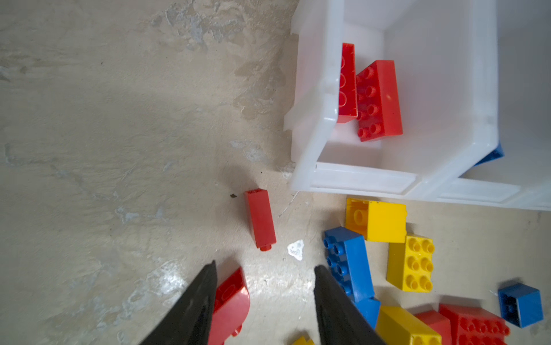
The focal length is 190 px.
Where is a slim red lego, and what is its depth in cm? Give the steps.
Location: (257, 199)
Opposite edges: (249, 222), (272, 217)
Apparent size = √((272 - 249)² + (222 - 217)²) = 24 px
Actual size ≈ 1.7 cm
Depth = focal length × actual size / apparent size = 190 × 1.7 / 24 = 13.5 cm
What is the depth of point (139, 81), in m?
0.16
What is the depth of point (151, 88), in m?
0.16
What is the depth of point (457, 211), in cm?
22.4
